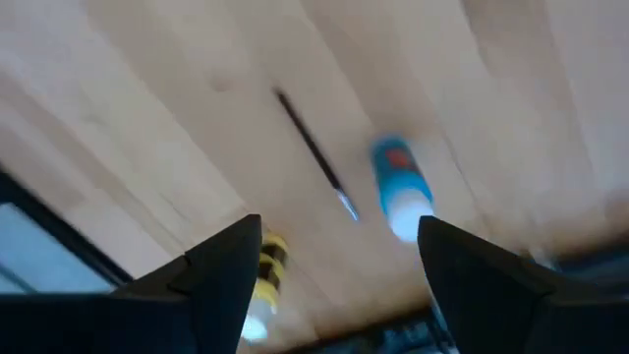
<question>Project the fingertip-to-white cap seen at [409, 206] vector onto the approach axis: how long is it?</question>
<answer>About 2.8 inches</answer>
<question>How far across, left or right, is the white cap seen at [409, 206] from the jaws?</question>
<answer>1.8 inches to the right</answer>
